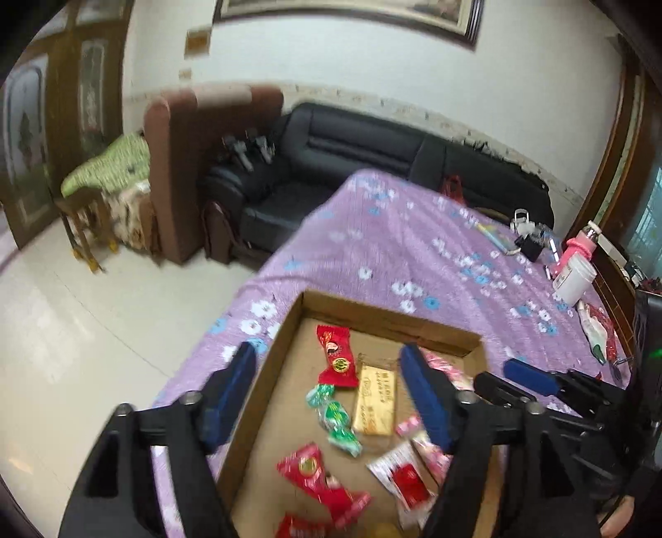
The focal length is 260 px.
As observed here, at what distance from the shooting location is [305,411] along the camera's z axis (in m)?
0.19

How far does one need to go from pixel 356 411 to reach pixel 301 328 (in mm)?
100

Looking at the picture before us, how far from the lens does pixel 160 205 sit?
40.23 inches

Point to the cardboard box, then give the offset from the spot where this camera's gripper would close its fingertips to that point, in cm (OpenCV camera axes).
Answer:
(290, 344), offset (-3.6, 2.7, 10.0)

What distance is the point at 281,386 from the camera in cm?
20.1

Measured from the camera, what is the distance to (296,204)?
46.78 inches

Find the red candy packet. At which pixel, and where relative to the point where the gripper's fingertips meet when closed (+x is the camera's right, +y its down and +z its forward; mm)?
(336, 357), offset (6, 32, 78)

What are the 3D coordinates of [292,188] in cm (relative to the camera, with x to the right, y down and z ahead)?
(-20.2, -49.3, 132.5)

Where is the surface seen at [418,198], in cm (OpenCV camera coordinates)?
(22.2, -20.0, 58.7)

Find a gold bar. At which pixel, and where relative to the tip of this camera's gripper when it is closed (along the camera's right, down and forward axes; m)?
[375, 399], offset (0.039, 0.068, 0.064)

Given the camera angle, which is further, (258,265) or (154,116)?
(258,265)

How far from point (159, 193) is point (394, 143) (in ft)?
4.16

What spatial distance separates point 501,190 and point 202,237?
5.856 feet

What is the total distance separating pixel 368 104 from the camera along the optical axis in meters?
1.35

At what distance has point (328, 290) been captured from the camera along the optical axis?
291 millimetres

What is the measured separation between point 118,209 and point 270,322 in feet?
5.02

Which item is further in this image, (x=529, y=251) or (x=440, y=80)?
(x=440, y=80)

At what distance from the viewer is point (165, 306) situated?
1072mm

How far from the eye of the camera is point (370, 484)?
0.15m

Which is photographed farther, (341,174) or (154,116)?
(341,174)
